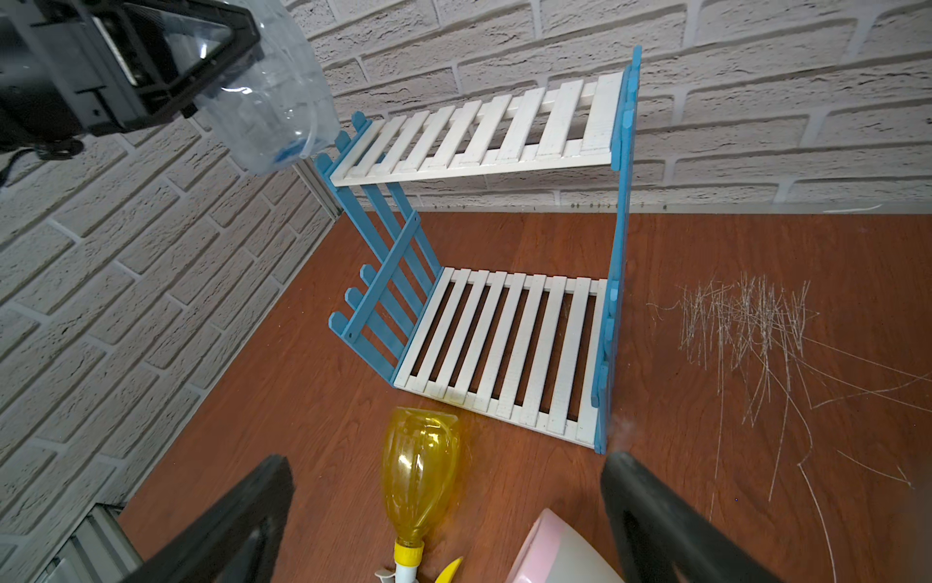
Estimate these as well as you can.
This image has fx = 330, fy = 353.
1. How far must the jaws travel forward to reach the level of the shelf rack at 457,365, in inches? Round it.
About 13 in.
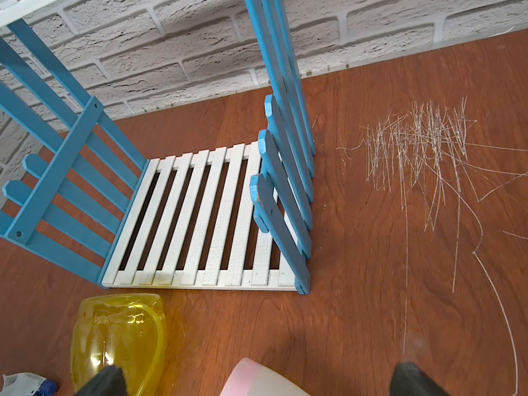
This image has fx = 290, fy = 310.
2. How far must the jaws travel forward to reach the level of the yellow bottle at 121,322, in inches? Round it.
About 6 in.
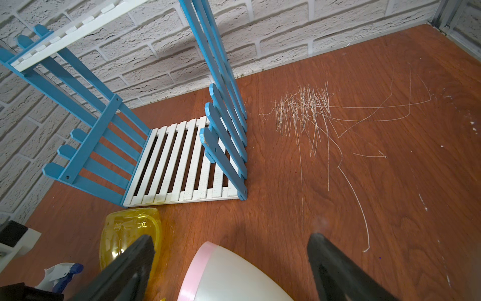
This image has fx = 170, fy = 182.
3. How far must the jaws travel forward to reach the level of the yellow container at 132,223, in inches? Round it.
About 6 in.
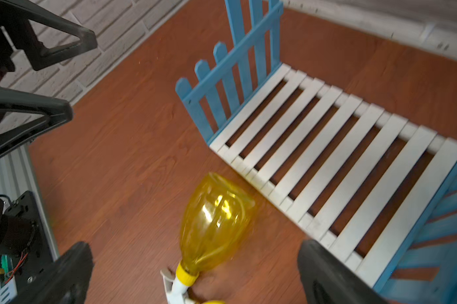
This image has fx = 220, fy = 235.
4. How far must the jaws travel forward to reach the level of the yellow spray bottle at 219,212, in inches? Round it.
About 6 in.
